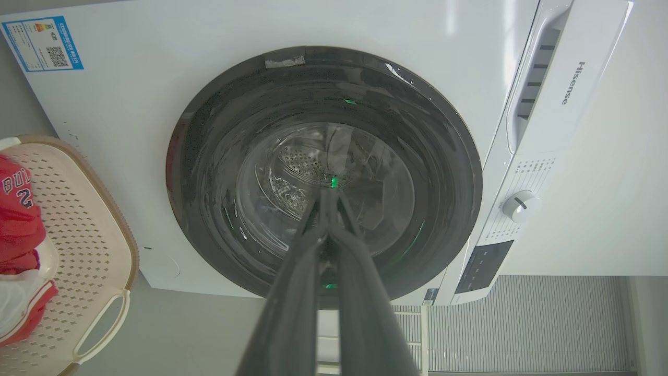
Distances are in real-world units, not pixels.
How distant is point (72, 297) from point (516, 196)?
0.79 meters

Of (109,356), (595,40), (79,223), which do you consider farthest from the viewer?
(109,356)

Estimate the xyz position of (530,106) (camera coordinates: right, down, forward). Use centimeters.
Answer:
(29.1, -10.7, 36.8)

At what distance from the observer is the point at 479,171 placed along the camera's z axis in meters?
0.39

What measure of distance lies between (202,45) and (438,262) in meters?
0.51

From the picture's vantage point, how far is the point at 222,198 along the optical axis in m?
0.43

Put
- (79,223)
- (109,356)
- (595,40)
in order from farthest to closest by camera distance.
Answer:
(109,356) > (79,223) > (595,40)

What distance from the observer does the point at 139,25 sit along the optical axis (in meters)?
0.32

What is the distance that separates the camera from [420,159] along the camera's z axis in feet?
1.23

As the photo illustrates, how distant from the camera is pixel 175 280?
59.2cm

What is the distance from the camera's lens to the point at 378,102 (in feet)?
1.09

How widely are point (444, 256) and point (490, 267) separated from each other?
210 millimetres

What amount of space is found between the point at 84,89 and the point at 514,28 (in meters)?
0.61

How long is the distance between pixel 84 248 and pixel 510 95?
2.404 ft

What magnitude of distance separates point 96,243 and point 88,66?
0.952 feet

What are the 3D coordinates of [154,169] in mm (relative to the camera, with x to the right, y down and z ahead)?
(-309, -17, 437)

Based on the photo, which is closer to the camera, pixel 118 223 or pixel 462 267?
pixel 118 223

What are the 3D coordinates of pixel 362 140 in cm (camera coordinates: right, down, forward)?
(4.7, -6.2, 40.7)

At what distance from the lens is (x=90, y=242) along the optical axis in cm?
42.6

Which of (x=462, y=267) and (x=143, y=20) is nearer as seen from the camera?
(x=143, y=20)

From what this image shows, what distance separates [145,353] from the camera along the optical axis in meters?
0.64

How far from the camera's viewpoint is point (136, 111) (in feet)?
1.26

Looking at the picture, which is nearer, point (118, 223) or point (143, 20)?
point (143, 20)
